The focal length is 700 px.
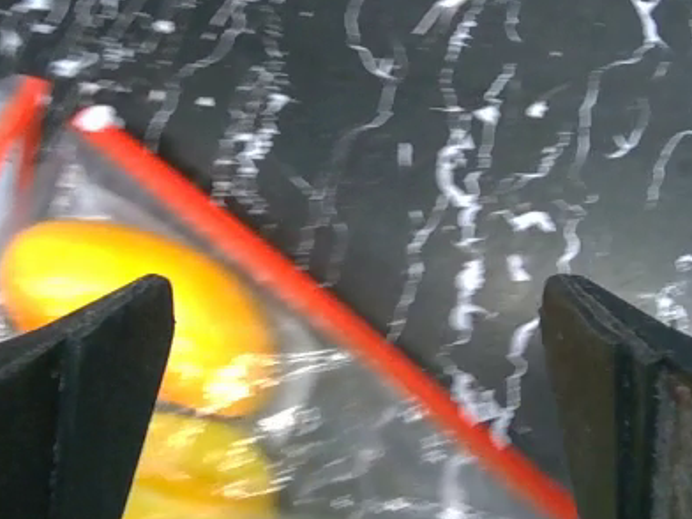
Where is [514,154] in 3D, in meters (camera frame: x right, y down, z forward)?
(0.071, -0.044, 0.286)

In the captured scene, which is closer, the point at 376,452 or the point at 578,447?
the point at 578,447

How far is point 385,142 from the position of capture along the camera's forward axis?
0.994 feet

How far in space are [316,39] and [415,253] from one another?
112mm

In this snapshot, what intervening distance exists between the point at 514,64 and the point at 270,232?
13.0 cm

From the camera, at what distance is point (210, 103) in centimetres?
33.1

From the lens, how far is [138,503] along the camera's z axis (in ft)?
0.88

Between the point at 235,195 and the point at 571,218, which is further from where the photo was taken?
the point at 235,195

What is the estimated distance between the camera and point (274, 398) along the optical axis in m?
0.29

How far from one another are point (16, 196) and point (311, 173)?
127 millimetres

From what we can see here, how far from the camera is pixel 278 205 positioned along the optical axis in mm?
314

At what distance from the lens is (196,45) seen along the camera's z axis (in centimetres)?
33.7

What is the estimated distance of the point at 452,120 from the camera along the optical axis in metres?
0.29

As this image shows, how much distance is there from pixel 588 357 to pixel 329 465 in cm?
19.4

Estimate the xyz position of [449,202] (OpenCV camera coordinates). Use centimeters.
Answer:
(4.4, -2.4, 29.2)

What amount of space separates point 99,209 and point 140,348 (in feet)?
0.62

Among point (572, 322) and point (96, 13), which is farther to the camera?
point (96, 13)

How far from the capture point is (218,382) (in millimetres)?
268

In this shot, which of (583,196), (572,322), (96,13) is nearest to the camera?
(572,322)

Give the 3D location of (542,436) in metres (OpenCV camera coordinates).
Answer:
(0.077, 0.069, 0.270)

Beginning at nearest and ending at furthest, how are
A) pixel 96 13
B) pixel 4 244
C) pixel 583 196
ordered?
1. pixel 583 196
2. pixel 4 244
3. pixel 96 13

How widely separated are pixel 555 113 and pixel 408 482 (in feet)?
0.53

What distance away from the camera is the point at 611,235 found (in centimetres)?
27.1
